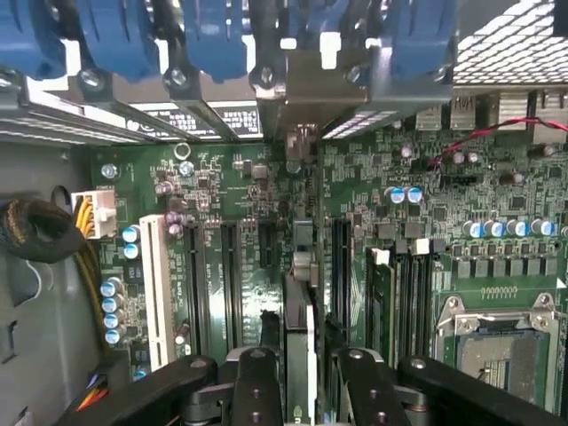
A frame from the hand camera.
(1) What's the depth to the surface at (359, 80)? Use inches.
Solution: Estimated at 3.3 in.
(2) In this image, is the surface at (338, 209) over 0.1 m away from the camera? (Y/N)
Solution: Y.
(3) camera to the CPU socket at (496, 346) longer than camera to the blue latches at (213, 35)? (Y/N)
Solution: Y.
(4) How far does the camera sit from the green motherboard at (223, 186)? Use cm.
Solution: It's roughly 19.3 cm from the lens.
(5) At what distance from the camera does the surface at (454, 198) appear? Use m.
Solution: It's about 0.197 m away.
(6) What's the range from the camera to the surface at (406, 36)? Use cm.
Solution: Estimated at 6.9 cm.
